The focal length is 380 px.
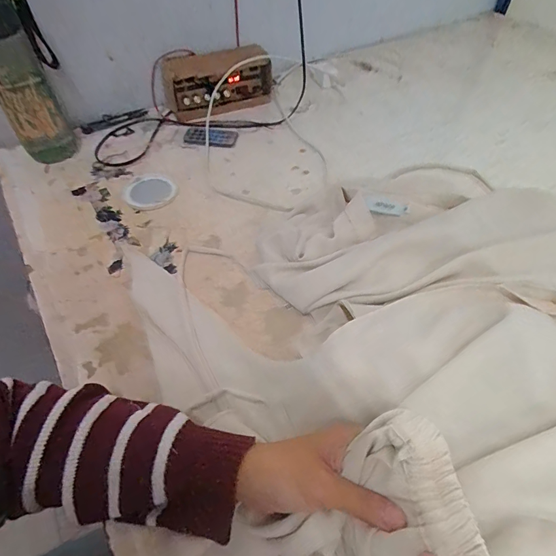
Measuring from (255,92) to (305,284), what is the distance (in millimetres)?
446

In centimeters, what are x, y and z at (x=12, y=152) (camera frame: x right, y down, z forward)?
(-42.1, -19.9, 59.5)

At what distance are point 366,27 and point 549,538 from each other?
3.114 ft

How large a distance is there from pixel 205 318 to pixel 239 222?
15.1cm

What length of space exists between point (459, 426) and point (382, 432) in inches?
2.72

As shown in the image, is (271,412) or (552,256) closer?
(271,412)

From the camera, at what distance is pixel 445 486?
0.231 m

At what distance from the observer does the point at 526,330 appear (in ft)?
1.001

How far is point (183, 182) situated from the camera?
21.26 inches

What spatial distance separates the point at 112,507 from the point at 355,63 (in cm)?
86.2

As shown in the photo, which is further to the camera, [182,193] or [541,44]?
[541,44]

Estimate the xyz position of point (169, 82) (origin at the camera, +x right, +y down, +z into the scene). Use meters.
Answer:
(-0.184, -0.330, 0.635)

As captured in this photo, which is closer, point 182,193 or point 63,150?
point 182,193

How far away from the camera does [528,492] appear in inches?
9.20

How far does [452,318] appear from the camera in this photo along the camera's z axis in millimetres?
328

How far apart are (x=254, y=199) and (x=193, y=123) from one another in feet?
0.748

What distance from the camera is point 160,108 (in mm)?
670

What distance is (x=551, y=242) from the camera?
0.386 m

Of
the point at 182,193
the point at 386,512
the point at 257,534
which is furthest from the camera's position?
the point at 182,193

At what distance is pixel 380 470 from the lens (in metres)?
0.246

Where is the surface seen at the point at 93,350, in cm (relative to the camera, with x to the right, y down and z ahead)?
(-18.9, 7.5, 38.6)

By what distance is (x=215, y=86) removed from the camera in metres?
0.644

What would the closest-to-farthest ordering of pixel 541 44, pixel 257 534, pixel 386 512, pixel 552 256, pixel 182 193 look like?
pixel 386 512, pixel 257 534, pixel 552 256, pixel 182 193, pixel 541 44
